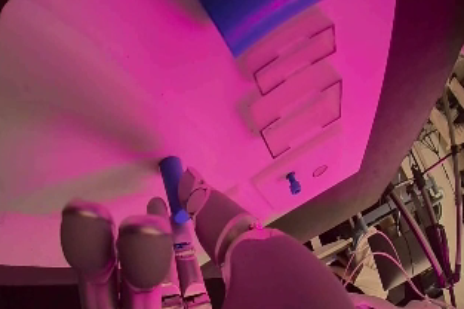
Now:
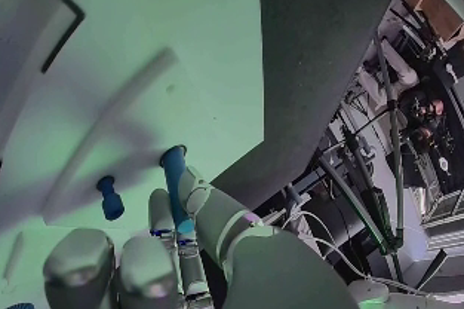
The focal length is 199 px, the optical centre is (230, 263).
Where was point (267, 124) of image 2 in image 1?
[363, 156]
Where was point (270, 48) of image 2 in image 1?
[375, 121]
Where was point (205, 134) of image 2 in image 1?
[334, 162]
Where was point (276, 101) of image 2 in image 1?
[371, 148]
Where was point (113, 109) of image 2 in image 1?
[312, 140]
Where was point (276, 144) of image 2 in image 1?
[362, 175]
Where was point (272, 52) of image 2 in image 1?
[375, 123]
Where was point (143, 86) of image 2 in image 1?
[325, 134]
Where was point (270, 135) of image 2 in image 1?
[362, 167]
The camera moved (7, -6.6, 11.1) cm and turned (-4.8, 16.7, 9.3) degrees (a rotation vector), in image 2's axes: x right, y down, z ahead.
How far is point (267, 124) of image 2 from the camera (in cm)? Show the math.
Match in image 1: (363, 156)
Lens distortion: too large to triangulate
Depth by eye: about 19.9 cm
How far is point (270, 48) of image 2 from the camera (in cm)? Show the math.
Match in image 1: (375, 121)
Lens distortion: too large to triangulate
Depth by eye: about 10.3 cm
